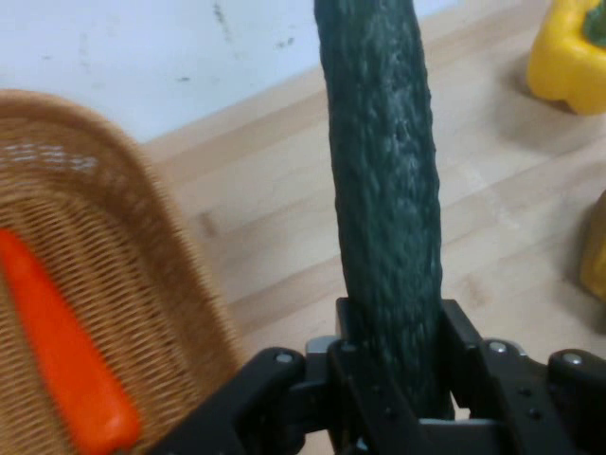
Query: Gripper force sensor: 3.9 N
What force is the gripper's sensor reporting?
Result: 3.9 N
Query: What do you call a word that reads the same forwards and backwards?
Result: It is called a palindrome.
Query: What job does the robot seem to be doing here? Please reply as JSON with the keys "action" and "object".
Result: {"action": "holding or moving", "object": "dark green cucumber"}
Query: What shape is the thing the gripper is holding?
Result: It is long and roughly cylindrical, with a bumpy surface.
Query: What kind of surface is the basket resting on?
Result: It appears to be resting on a light wooden surface.
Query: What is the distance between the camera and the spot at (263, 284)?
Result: 39.1 cm
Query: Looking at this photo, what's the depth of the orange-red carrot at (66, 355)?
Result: 35.0 cm
